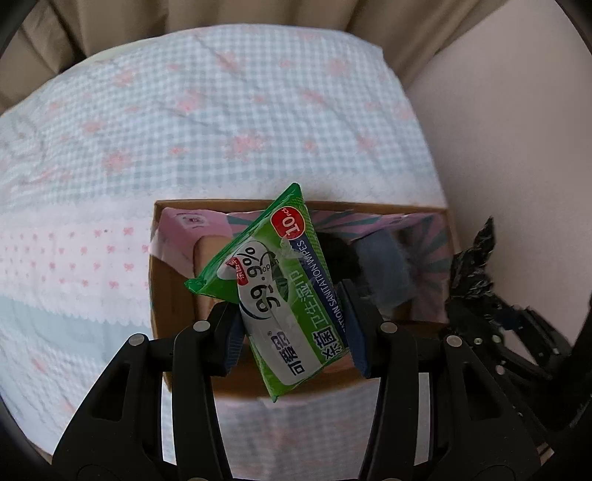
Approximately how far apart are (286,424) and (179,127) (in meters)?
0.472

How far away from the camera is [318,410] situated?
250 mm

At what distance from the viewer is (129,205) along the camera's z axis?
0.866 feet

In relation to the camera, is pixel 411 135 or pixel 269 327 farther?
pixel 411 135

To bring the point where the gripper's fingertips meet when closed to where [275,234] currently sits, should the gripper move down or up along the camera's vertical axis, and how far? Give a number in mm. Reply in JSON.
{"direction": "up", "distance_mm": 33}

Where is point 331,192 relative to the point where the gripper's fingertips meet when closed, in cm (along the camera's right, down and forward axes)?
(5.3, -9.4, 20.6)

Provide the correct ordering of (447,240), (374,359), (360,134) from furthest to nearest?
(360,134), (447,240), (374,359)

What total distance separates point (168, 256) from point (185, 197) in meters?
0.119

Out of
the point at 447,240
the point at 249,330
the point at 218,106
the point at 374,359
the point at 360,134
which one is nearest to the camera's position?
the point at 374,359

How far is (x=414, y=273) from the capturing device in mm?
279

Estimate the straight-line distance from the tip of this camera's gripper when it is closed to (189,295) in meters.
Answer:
0.167

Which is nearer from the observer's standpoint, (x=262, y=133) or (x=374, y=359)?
(x=374, y=359)

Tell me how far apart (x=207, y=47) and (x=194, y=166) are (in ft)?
0.820

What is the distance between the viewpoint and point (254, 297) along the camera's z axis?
102 mm

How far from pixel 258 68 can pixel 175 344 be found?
427mm

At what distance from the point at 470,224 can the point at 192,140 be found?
2.000 ft

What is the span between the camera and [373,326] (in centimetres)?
8.1

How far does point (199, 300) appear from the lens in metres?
0.250

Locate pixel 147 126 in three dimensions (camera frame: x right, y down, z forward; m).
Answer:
(-0.244, -0.171, 0.284)

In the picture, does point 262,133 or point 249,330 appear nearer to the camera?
point 249,330

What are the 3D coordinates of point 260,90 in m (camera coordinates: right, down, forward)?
(-0.062, -0.242, 0.334)

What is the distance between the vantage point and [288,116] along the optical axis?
1.128 feet

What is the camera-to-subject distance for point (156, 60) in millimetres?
280

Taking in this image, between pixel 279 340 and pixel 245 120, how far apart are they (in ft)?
1.080

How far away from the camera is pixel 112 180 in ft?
0.863

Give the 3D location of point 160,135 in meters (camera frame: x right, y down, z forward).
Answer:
(-0.213, -0.150, 0.288)

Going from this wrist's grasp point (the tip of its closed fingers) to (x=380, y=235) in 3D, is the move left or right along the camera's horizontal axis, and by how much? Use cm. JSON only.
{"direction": "right", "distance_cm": 10.5}
